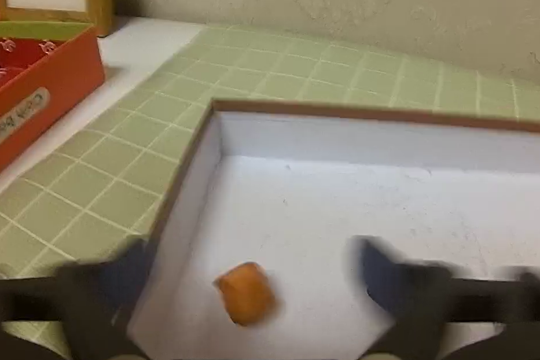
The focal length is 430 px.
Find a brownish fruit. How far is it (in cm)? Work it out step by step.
Location: (244, 287)
Opposite edges: (224, 305), (269, 284)
Span in the image = sqrt((269 - 224)**2 + (305 - 284)**2) = 50 px
Real span ~ 2.4 cm
Depth = focal length * real span / span in the image = 430 * 2.4 / 50 = 20.6 cm
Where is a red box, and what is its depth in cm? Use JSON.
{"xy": [22, 85], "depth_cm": 30.0}
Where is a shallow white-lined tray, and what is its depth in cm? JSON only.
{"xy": [276, 185], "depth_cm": 27.7}
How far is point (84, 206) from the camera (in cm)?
26.3
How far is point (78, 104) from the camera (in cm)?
37.3
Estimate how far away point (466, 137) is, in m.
0.265
